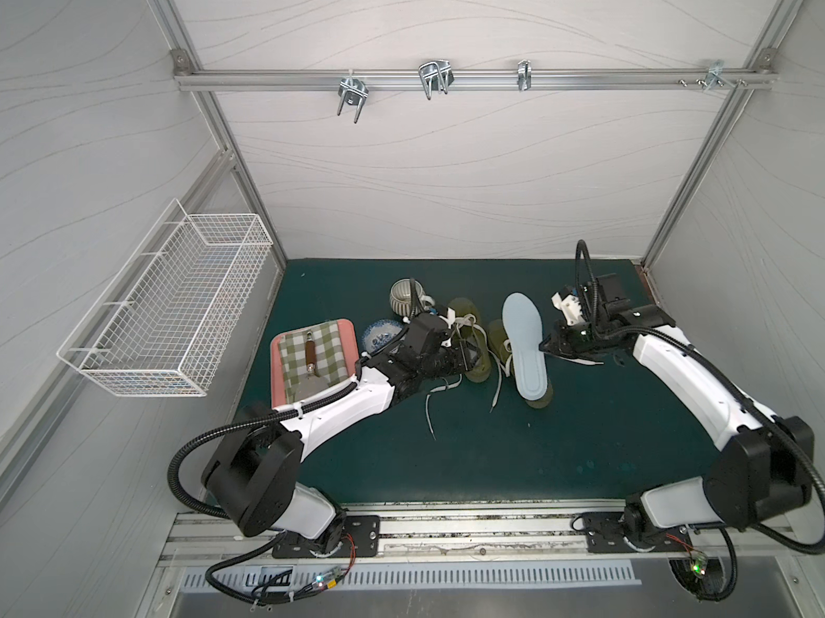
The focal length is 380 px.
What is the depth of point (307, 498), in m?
0.566
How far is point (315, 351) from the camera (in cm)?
101.2
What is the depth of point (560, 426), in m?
0.894
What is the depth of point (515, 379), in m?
0.819
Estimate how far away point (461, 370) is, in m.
0.744
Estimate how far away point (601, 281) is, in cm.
65.8
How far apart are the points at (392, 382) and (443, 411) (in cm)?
35.8
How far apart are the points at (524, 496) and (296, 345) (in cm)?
67.5
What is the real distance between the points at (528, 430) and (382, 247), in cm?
70.4
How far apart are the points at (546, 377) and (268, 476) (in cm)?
55.2
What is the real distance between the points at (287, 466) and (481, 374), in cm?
57.3
